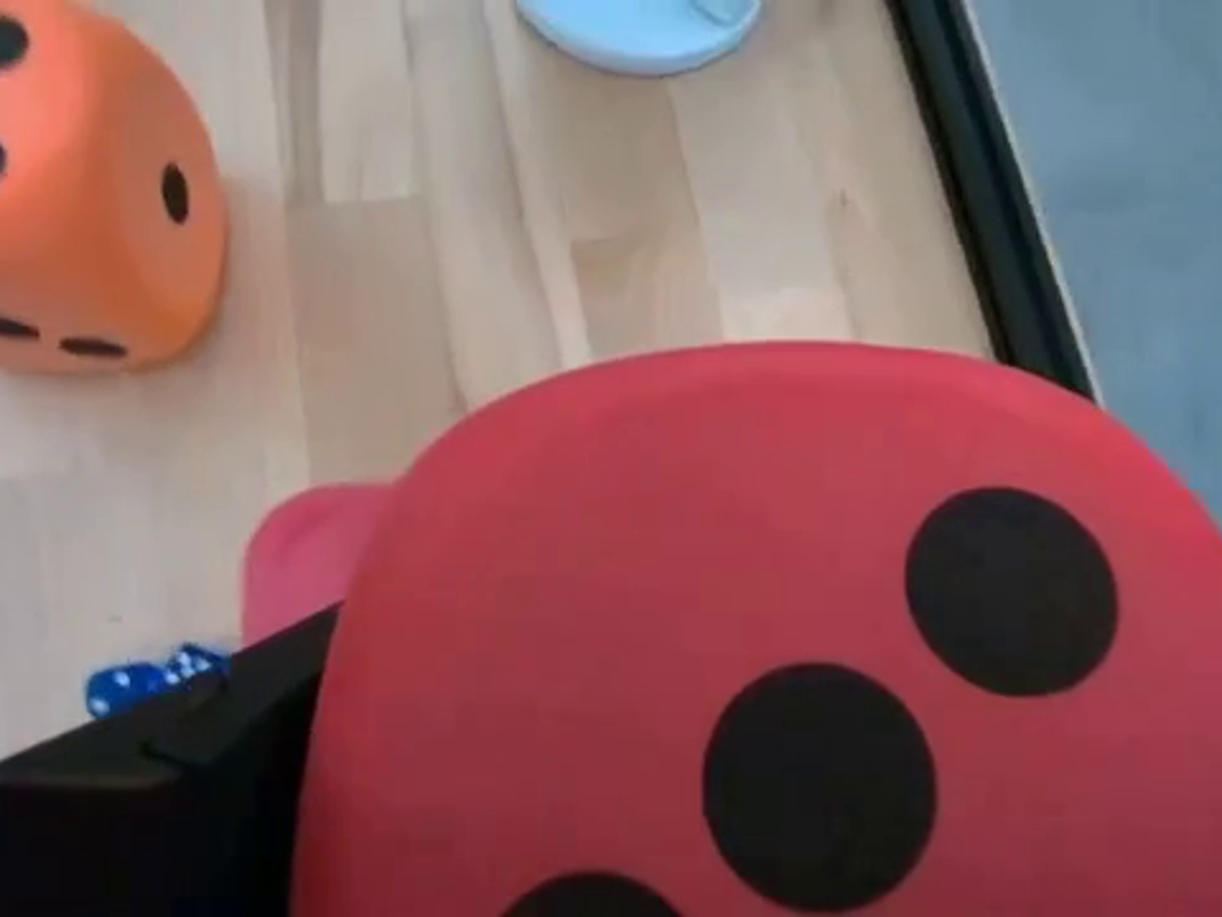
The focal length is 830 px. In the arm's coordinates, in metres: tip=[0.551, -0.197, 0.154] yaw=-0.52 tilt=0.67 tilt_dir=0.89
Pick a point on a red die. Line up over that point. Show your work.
Red die: pixel (805, 645)
Where the gripper would land: (775, 596)
Offset right in the picture: about -0.007 m (as if seen from straight overhead; perspective puts the point's pixel right of the landing spot)
Offset up in the picture: about -0.010 m
Picture right, in the arm's axes = (cos(yaw), sin(yaw)) = (cos(-0.52), sin(-0.52)) = (0.868, -0.497)
Picture up, in the arm's axes = (-sin(yaw), cos(yaw)) = (0.497, 0.868)
Move = offset right * picture right + offset up * picture up = -0.007 * (0.868, -0.497) + (-0.010) * (0.497, 0.868) = (-0.011, -0.005) m
Target = tip + move = (0.551, -0.197) + (-0.011, -0.005) = (0.540, -0.202) m
Length of the move = sqrt((-0.011)^2 + (-0.005)^2) = 0.012 m
Lined up before moving (within 0.02 m)? 0.012 < 0.02, so yes
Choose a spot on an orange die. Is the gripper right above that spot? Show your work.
Orange die: pixel (52, 174)
Where the gripper would land: (775, 596)
Offset right in the picture: about -0.153 m
Offset up in the picture: about 0.104 m
Picture right, in the arm's axes = (cos(yaw), sin(yaw)) = (cos(-0.52), sin(-0.52)) = (0.868, -0.497)
Picture up, in the arm's axes = (-sin(yaw), cos(yaw)) = (0.497, 0.868)
Move = offset right * picture right + offset up * picture up = -0.153 * (0.868, -0.497) + 0.104 * (0.497, 0.868) = (-0.081, 0.166) m
Target = tip + move = (0.551, -0.197) + (-0.081, 0.166) = (0.470, -0.031) m
Length of the move = sqrt((-0.081)^2 + 0.166^2) = 0.185 m
Lined up (within 0.02 m)? 0.185 >= 0.02, so no
